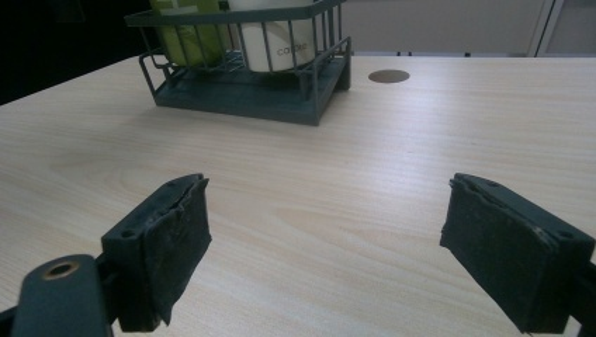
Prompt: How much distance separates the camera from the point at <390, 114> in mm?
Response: 301

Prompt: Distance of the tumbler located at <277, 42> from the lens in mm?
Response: 273

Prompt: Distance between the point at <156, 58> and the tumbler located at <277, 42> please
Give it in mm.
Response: 432

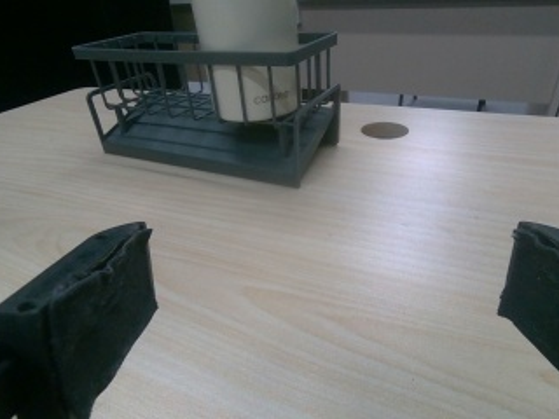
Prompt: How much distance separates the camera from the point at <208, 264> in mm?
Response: 237

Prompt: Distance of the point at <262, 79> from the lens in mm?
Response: 287

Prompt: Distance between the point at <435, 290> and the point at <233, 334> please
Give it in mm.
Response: 110

